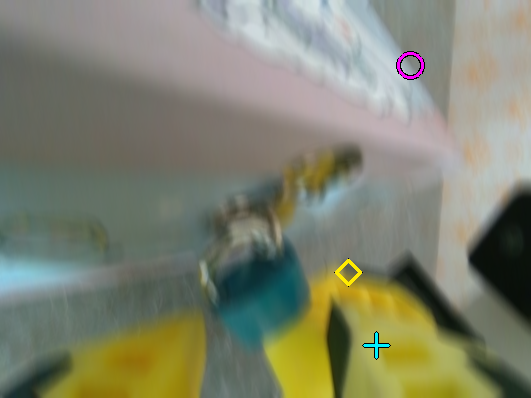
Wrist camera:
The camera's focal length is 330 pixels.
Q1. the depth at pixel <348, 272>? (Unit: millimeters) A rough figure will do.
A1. ~131mm.

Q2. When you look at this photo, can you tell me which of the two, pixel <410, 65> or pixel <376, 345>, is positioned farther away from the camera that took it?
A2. Pixel <410, 65>.

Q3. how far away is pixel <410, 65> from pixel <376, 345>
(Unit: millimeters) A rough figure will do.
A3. ~430mm.

